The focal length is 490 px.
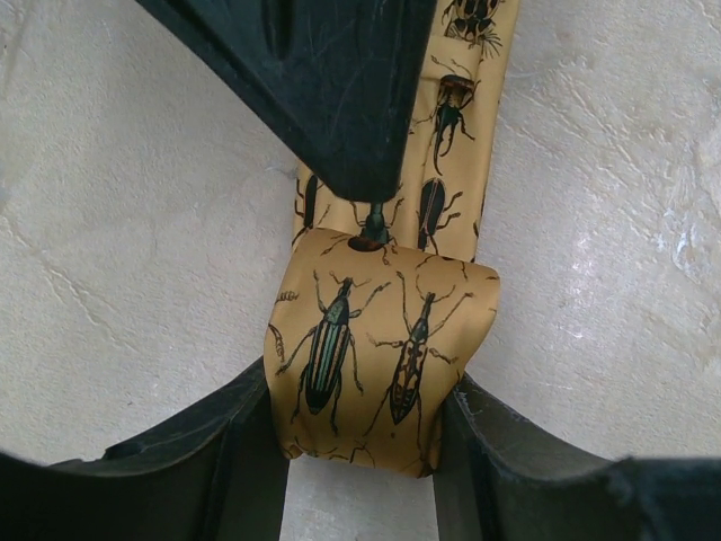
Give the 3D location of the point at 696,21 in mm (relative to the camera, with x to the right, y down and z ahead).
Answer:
(109, -81, 151)

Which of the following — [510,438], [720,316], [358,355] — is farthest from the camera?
[720,316]

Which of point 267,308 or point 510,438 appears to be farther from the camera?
point 267,308

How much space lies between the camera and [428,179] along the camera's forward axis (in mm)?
148

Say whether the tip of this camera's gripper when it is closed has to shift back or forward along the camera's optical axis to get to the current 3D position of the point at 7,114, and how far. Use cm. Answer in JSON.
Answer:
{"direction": "forward", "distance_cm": 1.8}

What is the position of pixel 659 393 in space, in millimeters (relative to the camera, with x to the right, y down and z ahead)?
(96, 39, 150)

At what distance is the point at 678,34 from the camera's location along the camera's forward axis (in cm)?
15.1

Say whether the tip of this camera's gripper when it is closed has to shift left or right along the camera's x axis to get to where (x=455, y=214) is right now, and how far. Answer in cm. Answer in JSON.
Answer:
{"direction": "right", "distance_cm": 2.8}

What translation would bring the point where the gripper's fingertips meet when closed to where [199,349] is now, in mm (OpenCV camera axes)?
(-53, 1, 12)

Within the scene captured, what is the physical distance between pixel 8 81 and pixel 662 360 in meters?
0.233

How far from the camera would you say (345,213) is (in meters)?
0.153

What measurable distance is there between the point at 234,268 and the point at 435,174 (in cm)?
7.1

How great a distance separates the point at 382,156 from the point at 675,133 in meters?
0.113

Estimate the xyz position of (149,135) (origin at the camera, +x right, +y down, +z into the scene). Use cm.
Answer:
(-6.9, -4.4, 16.3)

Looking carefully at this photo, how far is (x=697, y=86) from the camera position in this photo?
0.150m

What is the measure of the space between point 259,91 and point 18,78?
126 mm

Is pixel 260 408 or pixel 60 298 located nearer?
pixel 260 408

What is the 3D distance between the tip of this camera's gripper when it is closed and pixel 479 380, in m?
0.039

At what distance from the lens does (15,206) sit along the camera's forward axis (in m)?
0.166

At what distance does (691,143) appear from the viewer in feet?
0.493

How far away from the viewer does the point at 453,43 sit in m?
0.145

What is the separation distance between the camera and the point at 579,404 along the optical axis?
0.151 m

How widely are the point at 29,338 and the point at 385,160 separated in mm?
139

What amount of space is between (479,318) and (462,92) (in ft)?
0.251

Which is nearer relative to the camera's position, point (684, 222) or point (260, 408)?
point (260, 408)

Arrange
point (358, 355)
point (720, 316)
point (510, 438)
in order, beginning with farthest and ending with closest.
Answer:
1. point (720, 316)
2. point (358, 355)
3. point (510, 438)

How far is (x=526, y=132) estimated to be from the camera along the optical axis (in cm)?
15.4
